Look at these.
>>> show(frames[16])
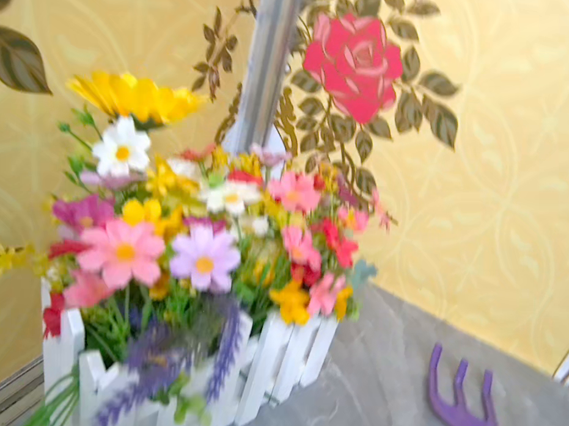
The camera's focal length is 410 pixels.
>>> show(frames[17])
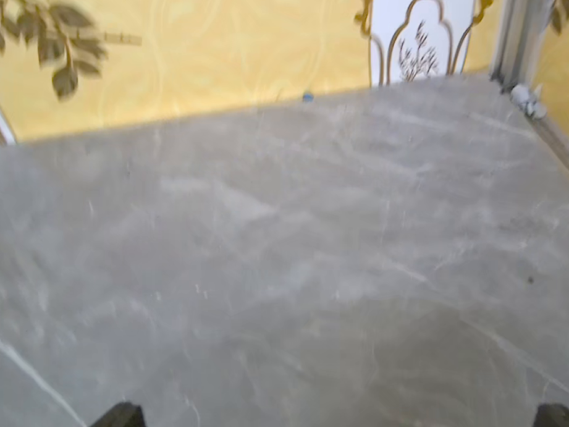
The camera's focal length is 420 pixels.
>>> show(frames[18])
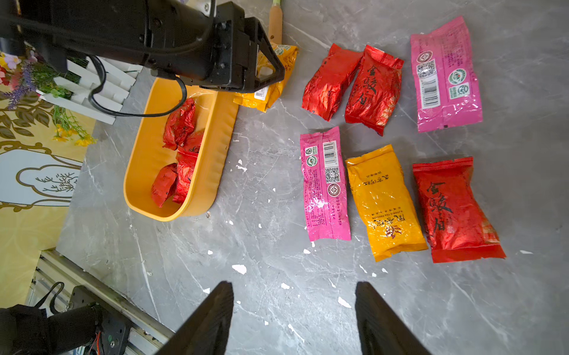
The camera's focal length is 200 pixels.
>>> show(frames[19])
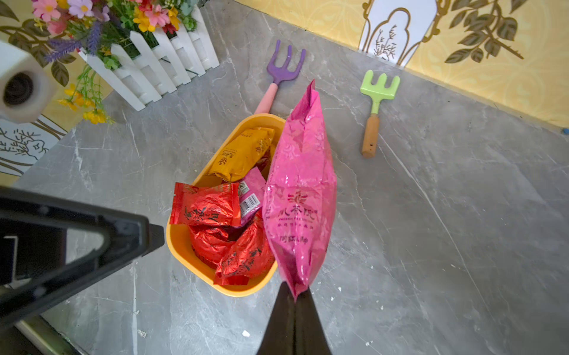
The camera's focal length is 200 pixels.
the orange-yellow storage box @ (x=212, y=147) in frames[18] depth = 30.8 centimetres
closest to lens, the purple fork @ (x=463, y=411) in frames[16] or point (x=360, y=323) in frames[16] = The purple fork @ (x=463, y=411) in frames[16]
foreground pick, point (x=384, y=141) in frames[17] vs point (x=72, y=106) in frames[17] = Point (x=384, y=141) in frames[17]
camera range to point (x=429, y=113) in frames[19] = 41.8 centimetres
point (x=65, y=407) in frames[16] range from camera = 20.9 centimetres
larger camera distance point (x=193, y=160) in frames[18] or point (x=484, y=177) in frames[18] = Point (x=193, y=160) in frames[18]
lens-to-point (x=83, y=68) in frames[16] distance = 31.0 centimetres
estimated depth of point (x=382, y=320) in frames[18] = 7.0 centimetres
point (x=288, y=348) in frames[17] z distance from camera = 27.8 centimetres
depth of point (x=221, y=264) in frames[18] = 31.8 centimetres
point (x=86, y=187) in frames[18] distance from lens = 51.2 centimetres
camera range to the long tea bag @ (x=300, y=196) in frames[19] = 9.9 centimetres
